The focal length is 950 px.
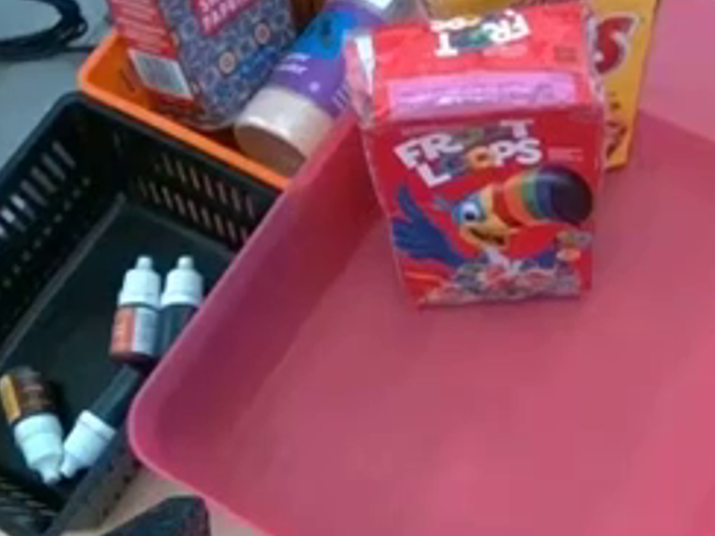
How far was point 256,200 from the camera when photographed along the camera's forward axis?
0.370 metres

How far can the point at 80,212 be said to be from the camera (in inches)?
16.38

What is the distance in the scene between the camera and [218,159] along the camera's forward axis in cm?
36.8

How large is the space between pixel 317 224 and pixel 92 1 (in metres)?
1.400

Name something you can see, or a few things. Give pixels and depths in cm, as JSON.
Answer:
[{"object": "orange basket", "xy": [232, 150], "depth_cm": 36.8}, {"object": "red carton", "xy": [479, 147], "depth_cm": 28.8}, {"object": "purple jar", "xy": [306, 74], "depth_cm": 38.8}]

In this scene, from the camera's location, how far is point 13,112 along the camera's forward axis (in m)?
1.557

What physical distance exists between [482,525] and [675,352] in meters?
0.102

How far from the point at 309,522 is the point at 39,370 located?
0.133 meters

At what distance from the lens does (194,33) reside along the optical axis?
0.382 metres

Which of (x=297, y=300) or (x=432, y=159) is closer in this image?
(x=432, y=159)

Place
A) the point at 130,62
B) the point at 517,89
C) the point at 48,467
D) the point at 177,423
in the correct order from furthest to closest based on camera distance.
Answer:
the point at 130,62 → the point at 48,467 → the point at 177,423 → the point at 517,89

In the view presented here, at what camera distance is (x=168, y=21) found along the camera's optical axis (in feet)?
1.220

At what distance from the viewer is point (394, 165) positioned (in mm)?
297

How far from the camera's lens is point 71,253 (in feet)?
1.373

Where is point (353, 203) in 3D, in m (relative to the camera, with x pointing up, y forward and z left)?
(0.025, 0.384, 0.001)

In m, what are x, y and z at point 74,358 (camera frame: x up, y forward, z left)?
(-0.038, 0.398, 0.117)

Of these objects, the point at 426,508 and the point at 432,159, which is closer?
the point at 432,159

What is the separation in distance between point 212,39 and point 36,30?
132.0 cm
